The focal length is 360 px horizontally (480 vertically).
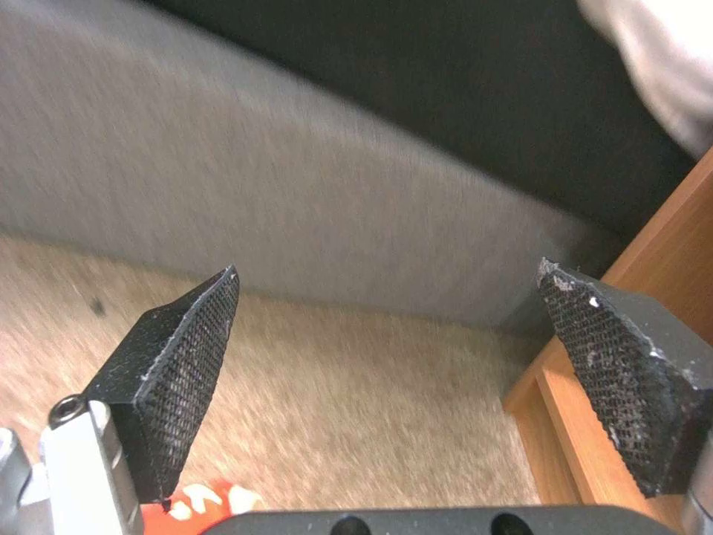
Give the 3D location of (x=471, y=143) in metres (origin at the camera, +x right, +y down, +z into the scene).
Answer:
(0.100, -0.081, 0.316)

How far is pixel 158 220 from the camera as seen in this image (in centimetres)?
30.8

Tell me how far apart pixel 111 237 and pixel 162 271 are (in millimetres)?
45

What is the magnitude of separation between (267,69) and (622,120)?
29.7 centimetres

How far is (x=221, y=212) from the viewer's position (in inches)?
12.29

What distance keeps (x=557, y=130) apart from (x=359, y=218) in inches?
7.17

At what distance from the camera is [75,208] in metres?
0.294

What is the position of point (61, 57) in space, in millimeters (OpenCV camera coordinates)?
(-199, -106, 242)

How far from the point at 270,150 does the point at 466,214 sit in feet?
0.615

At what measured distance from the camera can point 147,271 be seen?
0.327 metres

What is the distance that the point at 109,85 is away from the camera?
9.95 inches

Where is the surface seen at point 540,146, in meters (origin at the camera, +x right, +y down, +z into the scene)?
(0.163, -0.080, 0.319)

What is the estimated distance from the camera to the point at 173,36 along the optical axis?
25.9 centimetres

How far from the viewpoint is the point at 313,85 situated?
0.289 meters

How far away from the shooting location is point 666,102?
0.280m

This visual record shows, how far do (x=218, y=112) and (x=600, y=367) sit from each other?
26.7cm

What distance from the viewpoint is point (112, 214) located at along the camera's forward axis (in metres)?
0.301

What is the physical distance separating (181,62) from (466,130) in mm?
227
